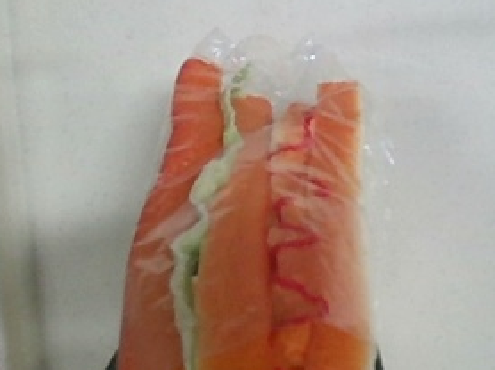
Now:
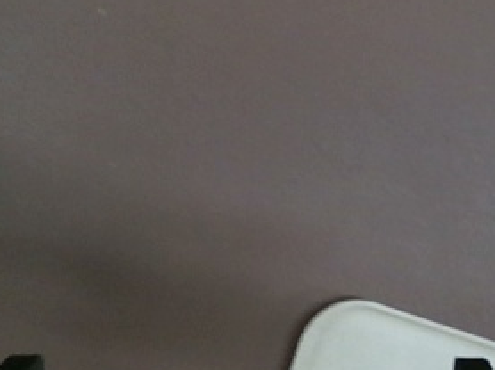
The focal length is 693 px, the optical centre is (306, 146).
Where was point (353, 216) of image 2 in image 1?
out of view
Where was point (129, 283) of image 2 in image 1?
out of view
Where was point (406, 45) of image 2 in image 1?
out of view
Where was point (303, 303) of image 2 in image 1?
out of view
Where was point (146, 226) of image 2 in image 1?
out of view
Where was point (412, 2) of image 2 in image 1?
out of view
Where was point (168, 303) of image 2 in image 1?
out of view
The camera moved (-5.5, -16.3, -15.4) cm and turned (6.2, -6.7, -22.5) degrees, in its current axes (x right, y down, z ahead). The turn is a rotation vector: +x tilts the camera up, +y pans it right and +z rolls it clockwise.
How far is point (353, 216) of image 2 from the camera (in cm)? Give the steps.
Same point in image 1: out of view, so can't triangulate
Depth ≈ 39.7 cm
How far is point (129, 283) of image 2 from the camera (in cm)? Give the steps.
Same point in image 1: out of view, so can't triangulate
Depth ≈ 39.3 cm
